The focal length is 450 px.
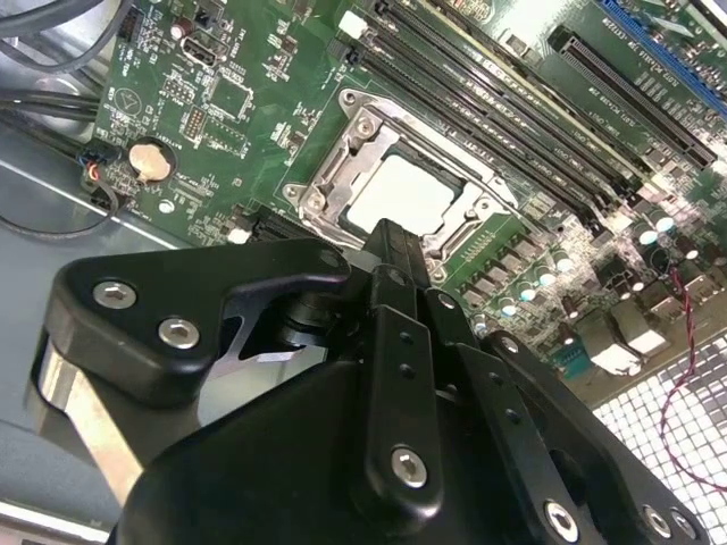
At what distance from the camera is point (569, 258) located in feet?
0.780

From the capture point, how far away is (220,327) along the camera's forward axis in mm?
77

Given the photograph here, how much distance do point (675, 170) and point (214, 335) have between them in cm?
22.7

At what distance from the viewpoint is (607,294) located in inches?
10.20

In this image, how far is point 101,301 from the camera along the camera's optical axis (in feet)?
0.227

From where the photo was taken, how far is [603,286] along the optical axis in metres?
0.247

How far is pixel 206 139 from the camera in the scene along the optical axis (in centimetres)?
21.7

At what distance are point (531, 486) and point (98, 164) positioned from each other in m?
0.225

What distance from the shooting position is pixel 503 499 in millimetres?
68

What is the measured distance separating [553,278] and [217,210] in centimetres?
18.7

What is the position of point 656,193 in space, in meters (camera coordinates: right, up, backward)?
(0.127, 0.033, -0.192)

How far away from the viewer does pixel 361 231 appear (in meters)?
0.236

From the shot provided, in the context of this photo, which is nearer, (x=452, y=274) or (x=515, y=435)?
(x=515, y=435)

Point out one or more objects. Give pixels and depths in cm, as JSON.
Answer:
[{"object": "cpu", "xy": [404, 193], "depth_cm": 21.9}]

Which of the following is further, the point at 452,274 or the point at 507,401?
the point at 452,274

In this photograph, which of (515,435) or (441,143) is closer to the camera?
(515,435)

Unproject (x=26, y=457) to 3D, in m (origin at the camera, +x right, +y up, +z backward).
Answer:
(-0.111, -0.062, -0.147)

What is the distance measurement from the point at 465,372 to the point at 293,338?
0.134 feet
